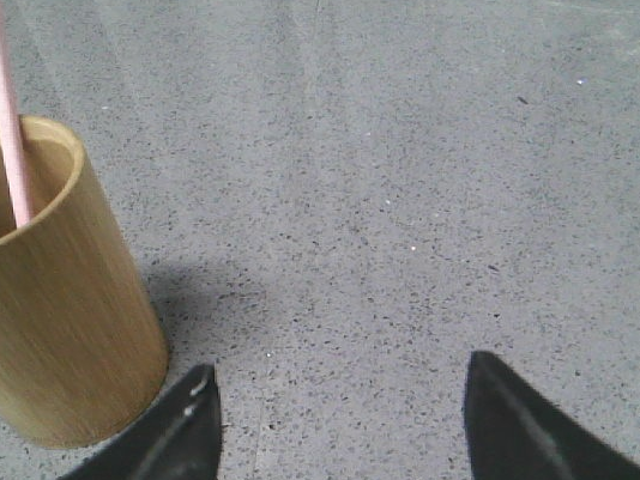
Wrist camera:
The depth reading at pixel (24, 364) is 22.1 centimetres.
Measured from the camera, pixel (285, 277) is 33.8 centimetres away.
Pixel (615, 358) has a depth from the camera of 29.0 centimetres.
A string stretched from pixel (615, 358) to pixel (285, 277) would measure 17.7 centimetres.
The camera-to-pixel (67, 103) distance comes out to 47.1 centimetres.
